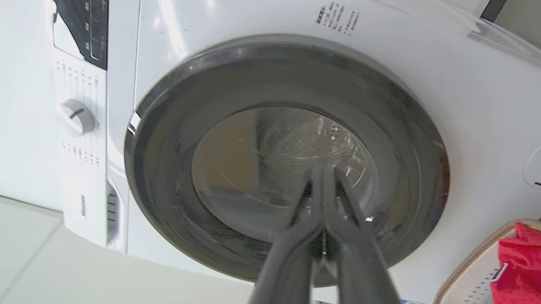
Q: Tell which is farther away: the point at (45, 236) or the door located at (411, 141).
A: point at (45, 236)
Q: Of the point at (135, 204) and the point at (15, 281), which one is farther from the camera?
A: point at (15, 281)
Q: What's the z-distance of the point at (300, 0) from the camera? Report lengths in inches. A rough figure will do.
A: 15
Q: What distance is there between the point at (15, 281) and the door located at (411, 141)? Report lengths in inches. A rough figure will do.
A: 46
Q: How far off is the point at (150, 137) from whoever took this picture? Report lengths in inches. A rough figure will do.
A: 19
